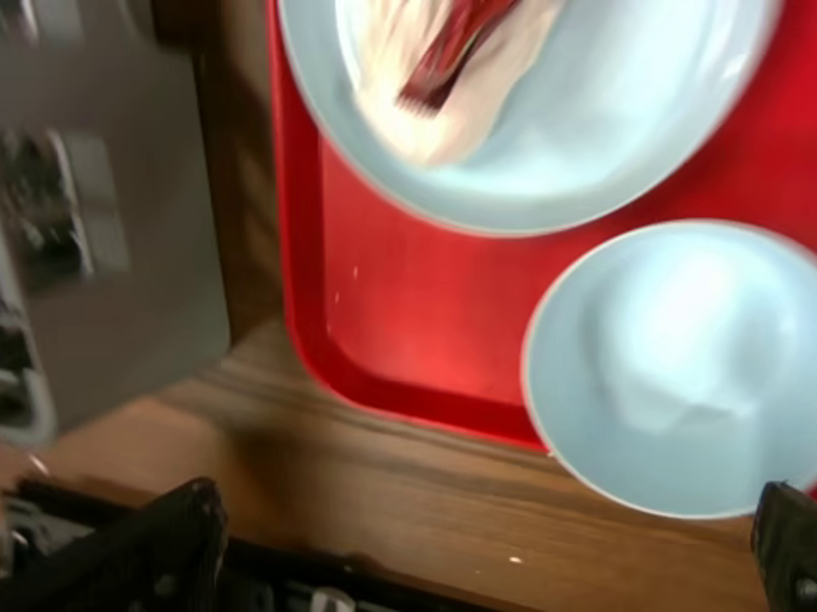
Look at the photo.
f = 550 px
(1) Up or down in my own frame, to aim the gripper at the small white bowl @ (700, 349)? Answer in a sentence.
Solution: In the gripper's frame, the vertical direction toward the small white bowl @ (700, 349) is down.
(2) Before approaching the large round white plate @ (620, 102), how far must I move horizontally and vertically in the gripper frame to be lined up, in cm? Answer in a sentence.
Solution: The gripper should go 5.1 cm right and 5.3 cm up.
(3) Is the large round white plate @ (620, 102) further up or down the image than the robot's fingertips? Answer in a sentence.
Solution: In the image, the large round white plate @ (620, 102) appears further up.
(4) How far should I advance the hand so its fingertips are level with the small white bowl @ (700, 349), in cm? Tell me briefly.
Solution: 14.1 cm or so.
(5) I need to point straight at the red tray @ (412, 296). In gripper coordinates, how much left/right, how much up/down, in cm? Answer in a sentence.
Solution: The in-plane displacement from the gripper axis to the red tray @ (412, 296) amounts to 3.9 cm left and 4.0 cm down.
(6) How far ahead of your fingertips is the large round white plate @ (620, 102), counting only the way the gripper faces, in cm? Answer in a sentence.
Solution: It's 16.0 cm.
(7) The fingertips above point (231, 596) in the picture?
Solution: Yes.
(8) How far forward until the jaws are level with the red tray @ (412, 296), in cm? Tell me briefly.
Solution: Approx. 18.1 cm.
